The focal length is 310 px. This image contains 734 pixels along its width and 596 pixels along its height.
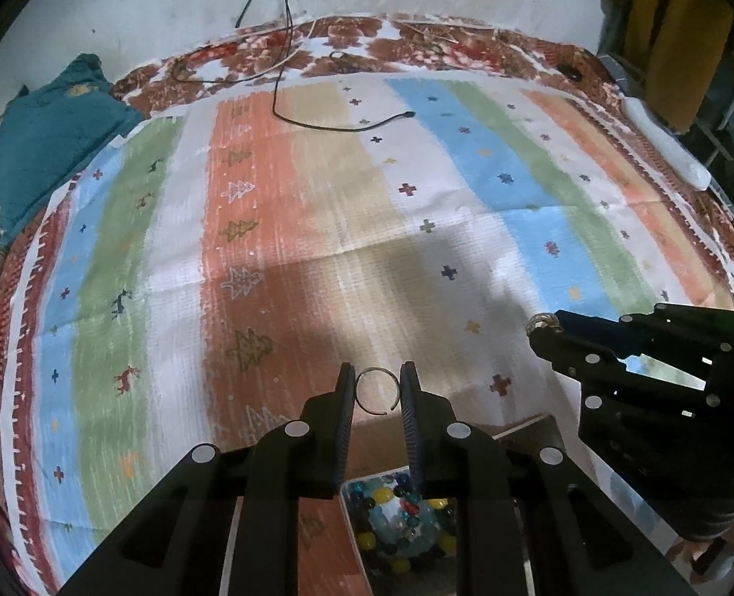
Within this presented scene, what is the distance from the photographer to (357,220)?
305 millimetres

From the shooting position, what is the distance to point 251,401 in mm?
211

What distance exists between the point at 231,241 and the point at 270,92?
1.155ft

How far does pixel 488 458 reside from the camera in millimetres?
63

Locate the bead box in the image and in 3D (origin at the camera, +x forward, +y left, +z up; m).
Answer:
[407, 528], at (0.172, -0.027, -0.165)

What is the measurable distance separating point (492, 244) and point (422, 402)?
249 millimetres

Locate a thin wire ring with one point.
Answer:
(378, 389)

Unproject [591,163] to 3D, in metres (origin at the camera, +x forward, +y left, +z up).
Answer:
(0.412, -0.411, 0.250)

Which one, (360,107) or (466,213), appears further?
(360,107)

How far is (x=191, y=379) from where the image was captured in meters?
0.216

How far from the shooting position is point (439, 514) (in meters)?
0.176

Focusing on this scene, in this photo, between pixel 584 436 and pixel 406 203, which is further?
pixel 406 203

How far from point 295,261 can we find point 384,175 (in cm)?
15.3

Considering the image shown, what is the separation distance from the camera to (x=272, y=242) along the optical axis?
28.8 centimetres

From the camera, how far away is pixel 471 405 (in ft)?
0.735

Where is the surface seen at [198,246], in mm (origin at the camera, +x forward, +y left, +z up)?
(280, 175, 53)

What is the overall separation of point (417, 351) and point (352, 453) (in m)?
0.097

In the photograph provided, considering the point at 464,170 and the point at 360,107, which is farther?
the point at 360,107

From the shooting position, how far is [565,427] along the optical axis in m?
0.206
